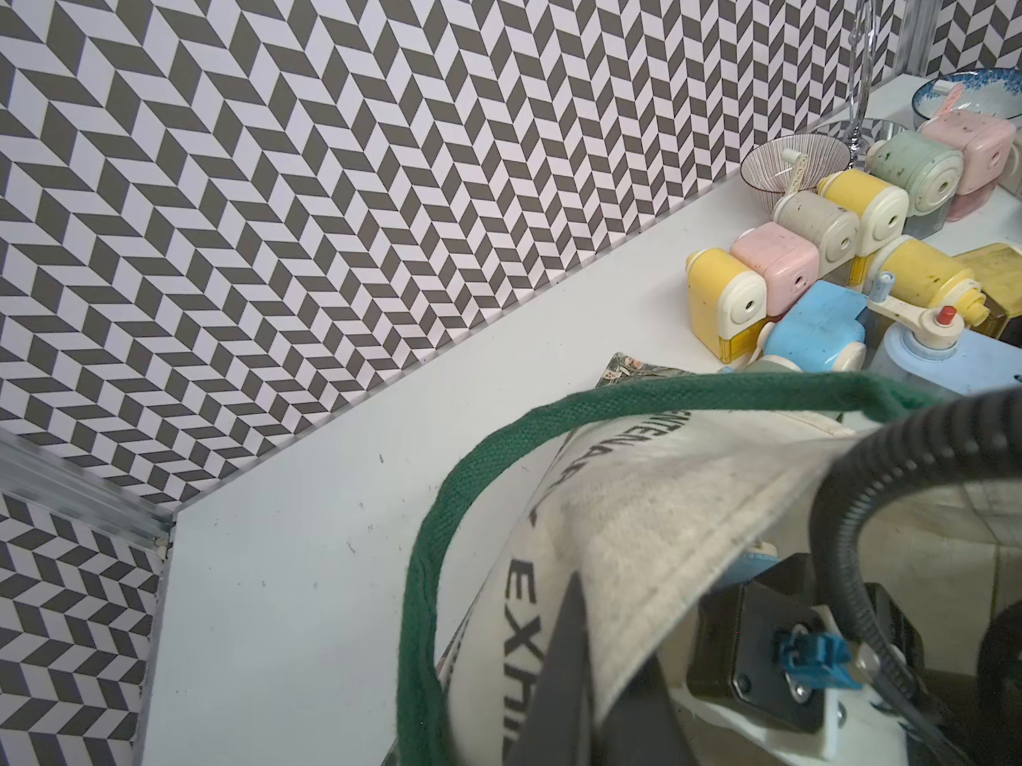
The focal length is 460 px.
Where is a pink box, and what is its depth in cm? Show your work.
Position in the image: (982, 134)
Edge pixels: (956, 110), (997, 178)
Size in the image = sqrt((997 - 956)^2 + (178 - 110)^2) = 79 px
Actual size: about 8.1 cm
Depth = focal length * actual size / size in the image = 460 * 8.1 / 79 = 47.2 cm
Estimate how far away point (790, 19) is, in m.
0.622
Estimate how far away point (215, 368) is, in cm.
52.2
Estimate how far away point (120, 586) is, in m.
0.519
